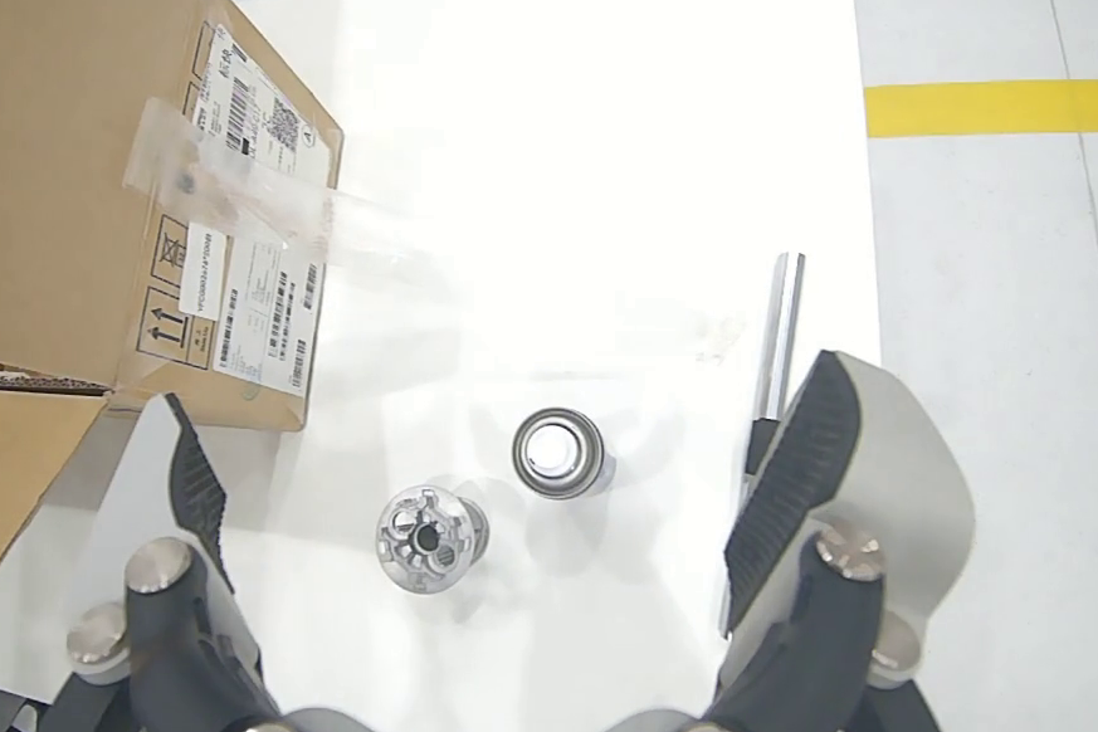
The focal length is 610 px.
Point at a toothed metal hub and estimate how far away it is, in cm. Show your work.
Location: (427, 540)
Endpoints: (391, 579), (462, 498)
Size in the image = √((462 − 391)² + (579 − 498)²) = 108 px
Actual size ≈ 5.8 cm
Distance = focal length × actual size / size in the image = 610 × 5.8 / 108 = 32.8 cm
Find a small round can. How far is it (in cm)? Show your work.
Location: (557, 453)
Endpoints: (543, 409), (573, 497)
Size in the image = √((573 − 543)² + (497 − 409)²) = 93 px
Actual size ≈ 4.2 cm
Distance = focal length × actual size / size in the image = 610 × 4.2 / 93 = 27.5 cm
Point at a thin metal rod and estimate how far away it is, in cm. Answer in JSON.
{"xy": [779, 337], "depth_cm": 36.0}
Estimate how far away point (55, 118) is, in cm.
23.2
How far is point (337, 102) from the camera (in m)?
0.49
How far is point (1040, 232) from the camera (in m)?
0.89
